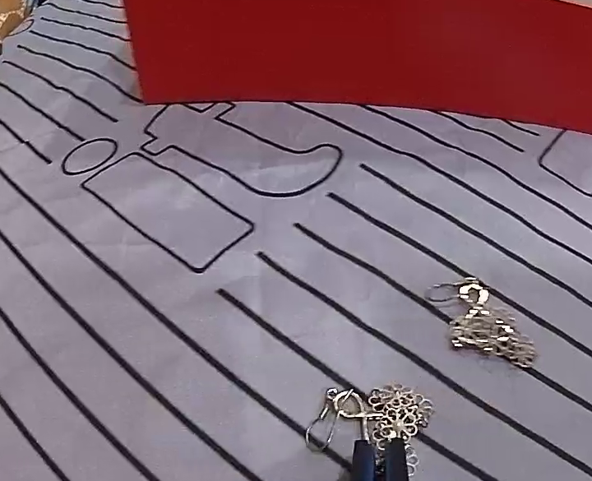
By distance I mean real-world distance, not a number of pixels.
I'm wondering how far point (365,200) is from point (201,307). 0.071 m
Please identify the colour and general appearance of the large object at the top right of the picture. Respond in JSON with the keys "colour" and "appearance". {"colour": "red", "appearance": "flat, plain surface with straight edges"}
Which has more distance from the camera: the silver flower-pattern earring at (400,418) or point (201,307)? Point (201,307)
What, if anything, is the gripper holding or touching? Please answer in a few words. A metallic flower-pattern earring
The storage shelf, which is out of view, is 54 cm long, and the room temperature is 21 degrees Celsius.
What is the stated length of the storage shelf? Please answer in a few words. 54 cm
Guess how far the red box at (378,34) is from the lens. 0.196 m
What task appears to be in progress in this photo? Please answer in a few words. Picking up or placing earrings
